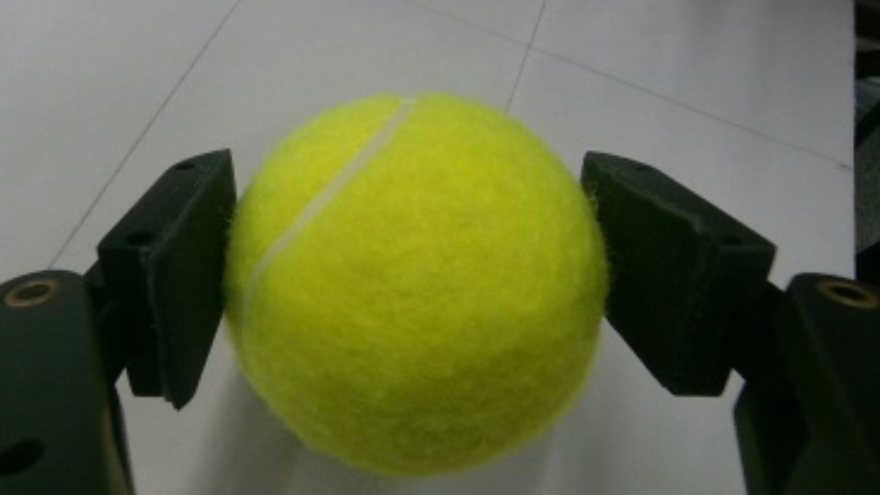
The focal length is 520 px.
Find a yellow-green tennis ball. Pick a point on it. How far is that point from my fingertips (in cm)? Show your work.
Where the fingertips would meet: pixel (395, 209), depth ≈ 10.8 cm
Yellow-green tennis ball: pixel (417, 273), depth ≈ 7.7 cm
Ahead = object depth - fingertip depth = 7.7 - 10.8 = -3.1 cm
Right of the fingertips ≈ 0.2 cm
Down from the fingertips ≈ 1.1 cm
Straight-line distance = √(ahead² + right² + down²) = √((-3.1)² + 0.2² + 1.1²) = 3.3 cm
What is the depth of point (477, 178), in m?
0.082
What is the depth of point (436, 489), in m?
0.115
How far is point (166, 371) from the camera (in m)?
0.080
